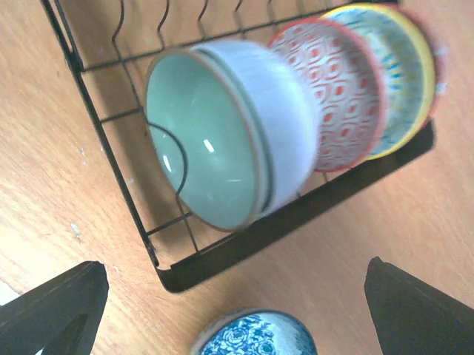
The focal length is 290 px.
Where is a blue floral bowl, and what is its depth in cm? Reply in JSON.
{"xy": [249, 330], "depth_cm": 26.7}
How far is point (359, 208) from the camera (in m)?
0.334
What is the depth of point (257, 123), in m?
0.143
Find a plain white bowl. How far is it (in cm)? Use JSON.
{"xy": [286, 116], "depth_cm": 15.1}
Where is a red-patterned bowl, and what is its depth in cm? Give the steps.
Pixel: (329, 55)
Endpoints: (311, 18), (363, 157)
Apparent span = sqrt((363 - 311)**2 + (157 - 18)**2) = 148 px
Real span ~ 10.3 cm
Depth = focal length * real span / apparent span = 290 * 10.3 / 148 = 20.2 cm
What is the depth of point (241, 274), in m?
0.277
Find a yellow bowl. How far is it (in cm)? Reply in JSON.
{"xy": [397, 42], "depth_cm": 20.3}
